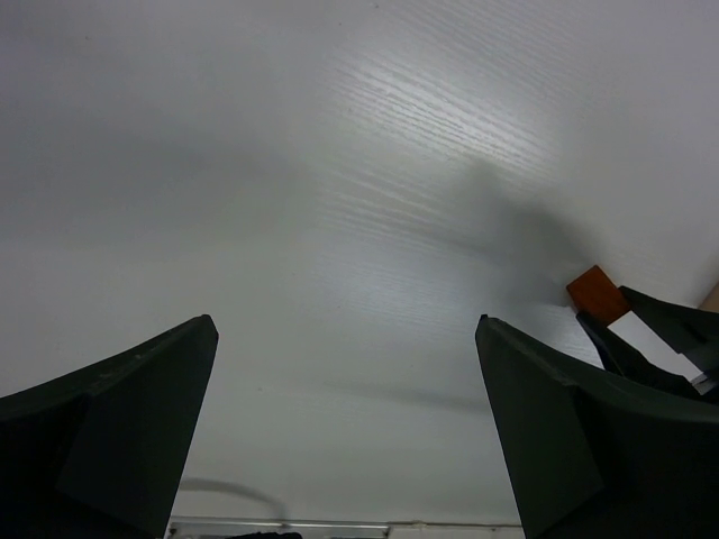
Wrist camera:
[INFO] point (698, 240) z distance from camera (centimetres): 35.3
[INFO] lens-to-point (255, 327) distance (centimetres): 29.4
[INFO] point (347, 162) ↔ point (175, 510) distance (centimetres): 31.1
